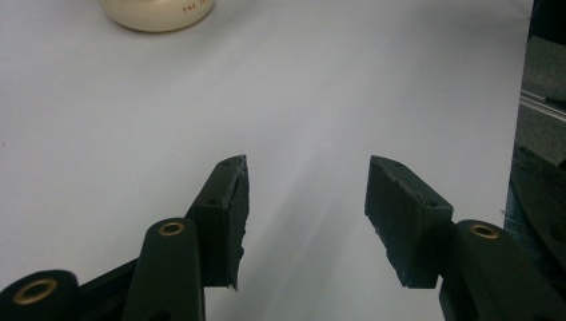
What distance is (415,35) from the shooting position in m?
0.28

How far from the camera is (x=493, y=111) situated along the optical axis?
0.23m

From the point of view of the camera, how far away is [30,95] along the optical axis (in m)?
0.21

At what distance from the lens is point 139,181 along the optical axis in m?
0.18

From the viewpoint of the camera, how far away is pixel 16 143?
0.19 metres

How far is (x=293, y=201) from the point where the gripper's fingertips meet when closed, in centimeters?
7.0

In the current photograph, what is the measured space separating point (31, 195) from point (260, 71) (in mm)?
176

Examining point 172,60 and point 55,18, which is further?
point 55,18

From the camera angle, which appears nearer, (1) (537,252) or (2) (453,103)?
(2) (453,103)

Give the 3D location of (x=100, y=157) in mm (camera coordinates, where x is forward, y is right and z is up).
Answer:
(188, -119, 2)

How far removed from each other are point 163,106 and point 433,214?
19.7 centimetres

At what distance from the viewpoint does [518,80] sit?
0.825 feet

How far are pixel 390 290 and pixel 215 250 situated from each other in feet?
0.40

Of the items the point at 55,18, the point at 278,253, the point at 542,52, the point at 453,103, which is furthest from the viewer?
the point at 542,52

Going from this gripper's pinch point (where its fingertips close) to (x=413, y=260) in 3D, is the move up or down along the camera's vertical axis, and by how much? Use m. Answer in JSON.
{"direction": "down", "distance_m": 0.019}

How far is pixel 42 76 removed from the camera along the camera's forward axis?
22.2 cm

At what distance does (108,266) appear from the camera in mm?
154

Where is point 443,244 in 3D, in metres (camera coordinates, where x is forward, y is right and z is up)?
(0.071, 0.040, -0.021)

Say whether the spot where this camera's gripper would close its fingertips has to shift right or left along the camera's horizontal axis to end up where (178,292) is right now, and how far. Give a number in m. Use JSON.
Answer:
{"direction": "left", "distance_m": 0.029}

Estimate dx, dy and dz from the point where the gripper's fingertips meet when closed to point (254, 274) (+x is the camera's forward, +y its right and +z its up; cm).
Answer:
(4.4, -2.6, -5.5)

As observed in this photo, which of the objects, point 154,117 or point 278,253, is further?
point 154,117

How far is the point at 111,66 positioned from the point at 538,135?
115.4 cm

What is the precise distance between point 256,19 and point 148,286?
10.74 inches

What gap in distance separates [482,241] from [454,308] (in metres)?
0.02

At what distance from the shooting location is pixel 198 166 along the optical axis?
189mm

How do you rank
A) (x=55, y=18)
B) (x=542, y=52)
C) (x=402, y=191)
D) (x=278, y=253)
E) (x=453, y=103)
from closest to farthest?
1. (x=402, y=191)
2. (x=278, y=253)
3. (x=453, y=103)
4. (x=55, y=18)
5. (x=542, y=52)

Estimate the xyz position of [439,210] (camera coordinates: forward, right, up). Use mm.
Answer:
(70, 38, -12)
